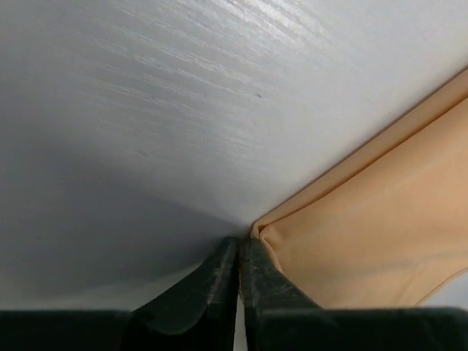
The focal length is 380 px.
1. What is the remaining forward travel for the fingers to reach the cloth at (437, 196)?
5.3 cm from the fingertips.
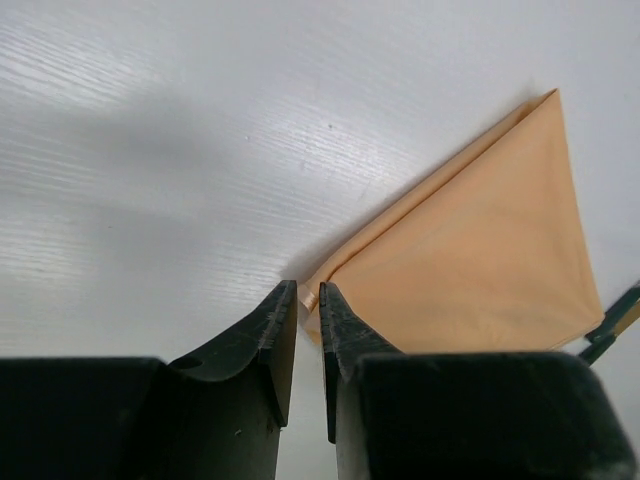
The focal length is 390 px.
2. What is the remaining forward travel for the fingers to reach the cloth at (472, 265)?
10.0 cm from the fingertips.
